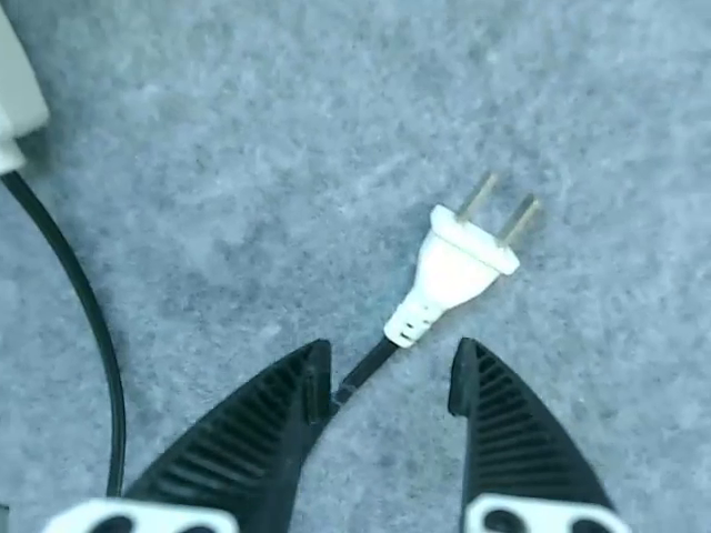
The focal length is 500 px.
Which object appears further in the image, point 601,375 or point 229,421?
point 601,375

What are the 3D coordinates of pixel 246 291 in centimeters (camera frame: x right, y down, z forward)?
(-3.6, 0.7, 14.7)

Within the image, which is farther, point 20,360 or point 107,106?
point 20,360

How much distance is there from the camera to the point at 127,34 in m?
0.126

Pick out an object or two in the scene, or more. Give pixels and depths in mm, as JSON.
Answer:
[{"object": "white two-prong plug", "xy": [459, 267], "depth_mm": 128}]

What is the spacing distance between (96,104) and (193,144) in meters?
0.028

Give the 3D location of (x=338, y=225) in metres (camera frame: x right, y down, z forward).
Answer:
(-0.009, -0.011, 0.137)

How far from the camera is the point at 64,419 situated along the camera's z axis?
0.174 metres

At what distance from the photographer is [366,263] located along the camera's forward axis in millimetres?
140

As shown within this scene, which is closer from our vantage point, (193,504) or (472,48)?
(193,504)

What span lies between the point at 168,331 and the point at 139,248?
0.027 meters

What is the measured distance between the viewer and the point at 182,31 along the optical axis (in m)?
0.124

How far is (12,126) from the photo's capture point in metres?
0.123

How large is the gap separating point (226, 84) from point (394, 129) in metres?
0.044

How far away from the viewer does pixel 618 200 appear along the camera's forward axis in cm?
12.5

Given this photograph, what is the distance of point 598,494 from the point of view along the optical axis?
3.21 inches

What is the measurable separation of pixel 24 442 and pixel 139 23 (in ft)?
0.497

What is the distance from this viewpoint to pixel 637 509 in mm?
157
